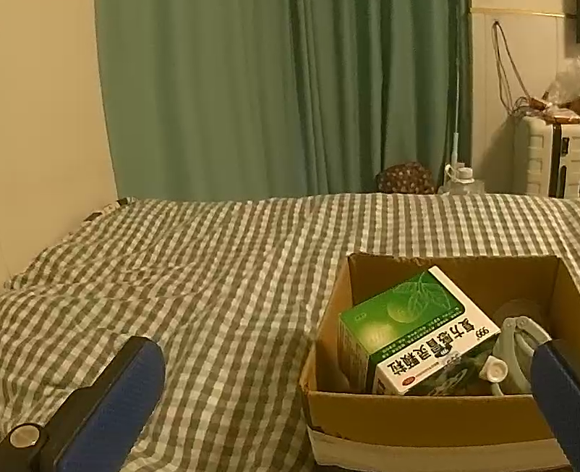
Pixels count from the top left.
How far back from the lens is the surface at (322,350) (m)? 0.324
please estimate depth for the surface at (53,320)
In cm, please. 46.0
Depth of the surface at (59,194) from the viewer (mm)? 710
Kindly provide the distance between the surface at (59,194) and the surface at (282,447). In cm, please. 59.9
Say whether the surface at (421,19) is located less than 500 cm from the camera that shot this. yes
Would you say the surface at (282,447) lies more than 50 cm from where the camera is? no
